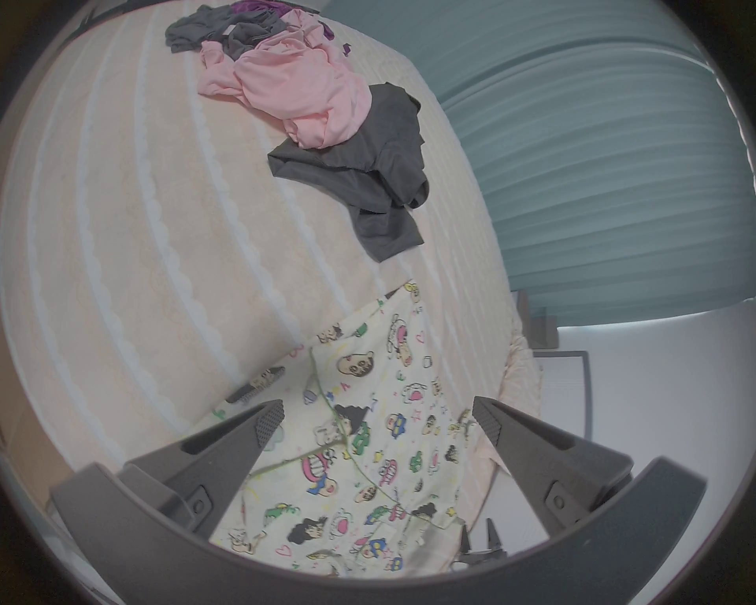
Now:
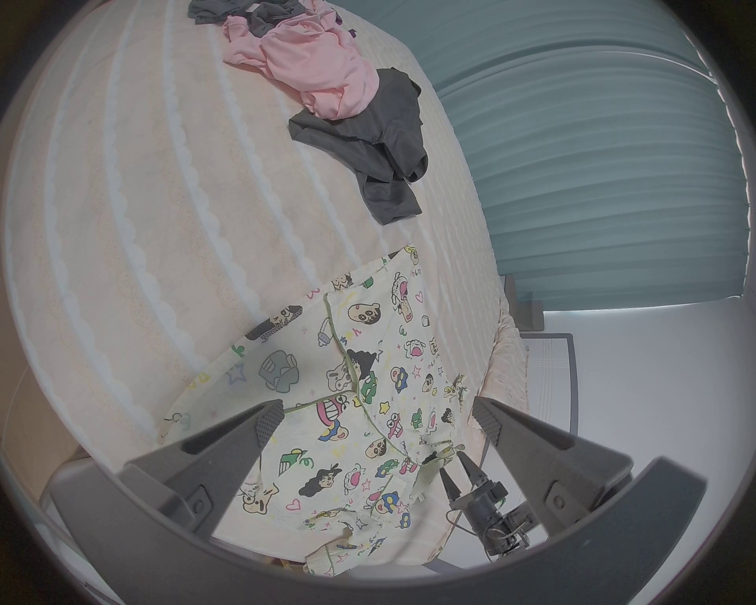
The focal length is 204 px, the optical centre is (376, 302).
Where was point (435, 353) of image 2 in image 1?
[438, 393]
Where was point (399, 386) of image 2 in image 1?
[396, 433]
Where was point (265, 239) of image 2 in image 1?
[241, 297]
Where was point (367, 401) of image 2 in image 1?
[359, 452]
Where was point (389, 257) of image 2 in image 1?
[386, 297]
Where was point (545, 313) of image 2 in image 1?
[559, 329]
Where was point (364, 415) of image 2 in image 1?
[354, 466]
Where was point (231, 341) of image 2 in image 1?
[212, 405]
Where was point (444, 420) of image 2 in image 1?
[447, 457]
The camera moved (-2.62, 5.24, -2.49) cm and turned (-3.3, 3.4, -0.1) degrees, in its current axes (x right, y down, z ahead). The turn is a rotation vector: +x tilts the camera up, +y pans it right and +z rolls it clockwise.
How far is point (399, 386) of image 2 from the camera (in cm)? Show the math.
Match in image 1: (396, 433)
Lens distortion: too large to triangulate
Depth by eye ≈ 34.5 cm
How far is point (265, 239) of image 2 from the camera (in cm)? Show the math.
Match in image 1: (241, 297)
Lens distortion: too large to triangulate
Depth by eye ≈ 19.9 cm
